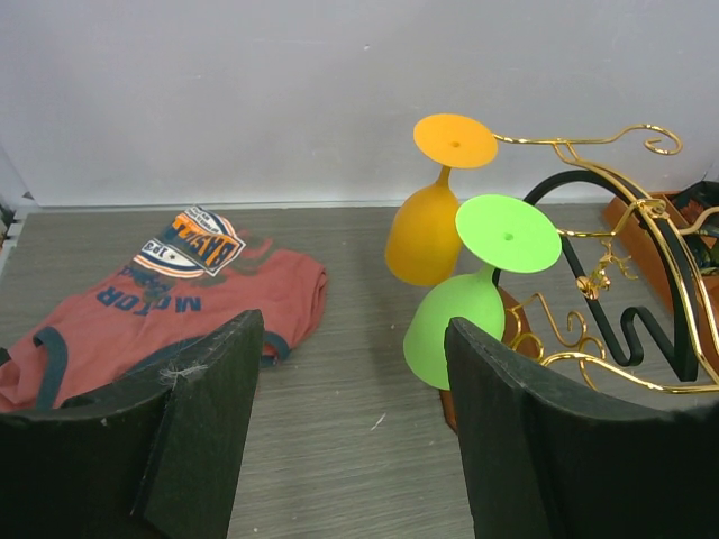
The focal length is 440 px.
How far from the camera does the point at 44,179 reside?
0.581 metres

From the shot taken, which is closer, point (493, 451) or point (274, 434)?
point (493, 451)

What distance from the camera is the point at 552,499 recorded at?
0.228ft

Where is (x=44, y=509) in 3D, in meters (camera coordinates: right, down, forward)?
(-0.037, 0.028, 0.051)

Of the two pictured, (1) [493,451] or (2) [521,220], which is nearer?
(1) [493,451]

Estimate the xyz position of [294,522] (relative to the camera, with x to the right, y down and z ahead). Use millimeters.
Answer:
(-62, 240, 417)

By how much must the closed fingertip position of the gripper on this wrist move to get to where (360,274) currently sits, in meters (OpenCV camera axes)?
(0.003, -0.012, 0.452)

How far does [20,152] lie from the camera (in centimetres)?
54.5

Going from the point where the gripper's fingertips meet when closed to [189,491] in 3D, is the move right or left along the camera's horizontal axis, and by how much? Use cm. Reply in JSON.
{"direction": "left", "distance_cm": 3.1}

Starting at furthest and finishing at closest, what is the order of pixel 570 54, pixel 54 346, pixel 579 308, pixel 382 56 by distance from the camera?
1. pixel 579 308
2. pixel 570 54
3. pixel 382 56
4. pixel 54 346

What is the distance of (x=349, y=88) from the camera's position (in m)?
0.546

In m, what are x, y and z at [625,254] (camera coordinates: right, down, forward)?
(0.422, -0.027, 0.695)

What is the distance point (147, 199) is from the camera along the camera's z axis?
0.633 m

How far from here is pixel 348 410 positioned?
488 mm

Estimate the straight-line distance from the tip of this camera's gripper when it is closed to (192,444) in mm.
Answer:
72

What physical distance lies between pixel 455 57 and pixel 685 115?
0.405 metres

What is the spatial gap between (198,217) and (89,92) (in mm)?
188

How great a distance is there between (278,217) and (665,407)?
0.568m

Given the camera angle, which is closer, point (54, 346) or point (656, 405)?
point (54, 346)

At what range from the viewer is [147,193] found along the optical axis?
626mm

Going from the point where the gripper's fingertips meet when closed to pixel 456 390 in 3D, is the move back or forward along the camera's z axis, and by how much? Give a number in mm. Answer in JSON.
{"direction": "back", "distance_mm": 18}

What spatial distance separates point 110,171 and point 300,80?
286 millimetres

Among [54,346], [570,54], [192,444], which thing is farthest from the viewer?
[570,54]

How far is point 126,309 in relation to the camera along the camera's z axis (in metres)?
0.499

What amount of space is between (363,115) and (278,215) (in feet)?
0.615

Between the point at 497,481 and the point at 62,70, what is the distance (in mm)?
583

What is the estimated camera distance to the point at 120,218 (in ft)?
1.981
